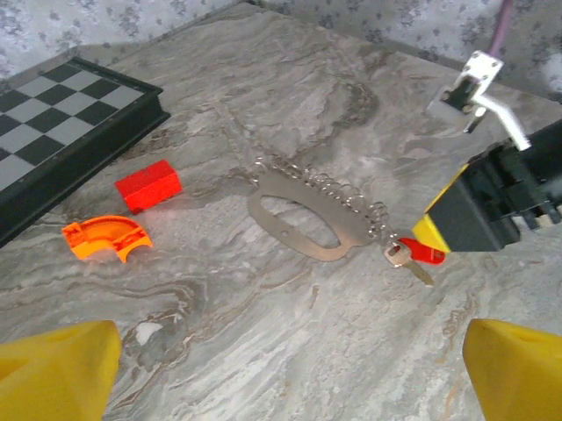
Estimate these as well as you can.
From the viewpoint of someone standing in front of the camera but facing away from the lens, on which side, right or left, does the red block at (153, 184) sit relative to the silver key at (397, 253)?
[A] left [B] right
A
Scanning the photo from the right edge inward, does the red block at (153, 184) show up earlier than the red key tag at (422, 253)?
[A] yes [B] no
B
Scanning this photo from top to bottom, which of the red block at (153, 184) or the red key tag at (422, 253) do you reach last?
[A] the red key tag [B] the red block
A
